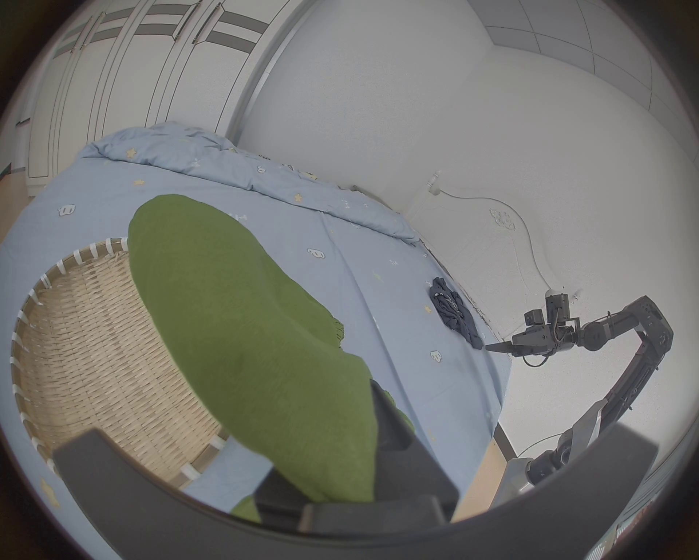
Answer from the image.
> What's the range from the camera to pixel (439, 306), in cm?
About 68 cm.
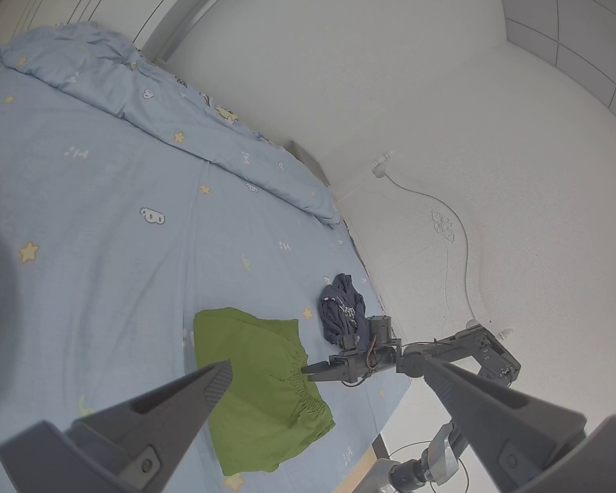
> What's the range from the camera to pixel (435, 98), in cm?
About 132 cm.
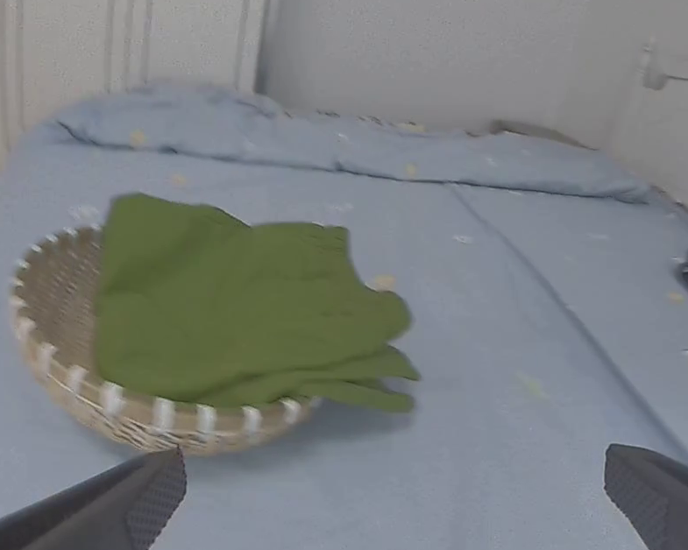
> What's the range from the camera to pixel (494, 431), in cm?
About 41 cm.
